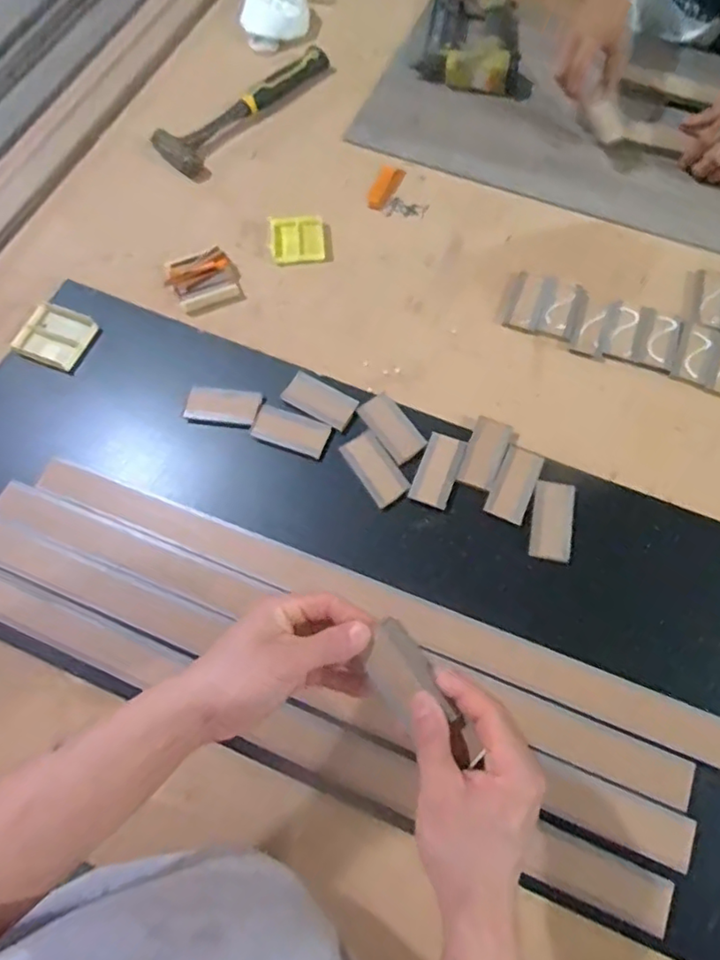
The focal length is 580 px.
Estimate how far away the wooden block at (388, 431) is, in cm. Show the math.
Edge pixels: (369, 399), (415, 456)
True size ≈ 7.9 cm
Size in the image = √((415 − 369)² + (456 − 399)²) = 73 px
Depth = focal length × true size ÷ size in the image = 580 × 7.9 ÷ 73 = 62.8 cm
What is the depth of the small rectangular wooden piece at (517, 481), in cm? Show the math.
Edge pixels: (527, 450), (501, 519)
True size ≈ 7.6 cm
Size in the image = √((527 − 501)² + (519 − 450)²) = 74 px
Depth = focal length × true size ÷ size in the image = 580 × 7.6 ÷ 74 = 59.6 cm
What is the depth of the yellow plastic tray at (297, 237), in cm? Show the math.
Edge pixels: (269, 241), (326, 241)
True size ≈ 7.0 cm
Size in the image = 326 − 269 = 57 px
Depth = focal length × true size ÷ size in the image = 580 × 7.0 ÷ 57 = 71.2 cm
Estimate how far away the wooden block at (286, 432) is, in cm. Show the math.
Edge pixels: (255, 419), (327, 444)
True size ≈ 8.1 cm
Size in the image = √((327 − 255)² + (444 − 419)²) = 76 px
Depth = focal length × true size ÷ size in the image = 580 × 8.1 ÷ 76 = 61.8 cm
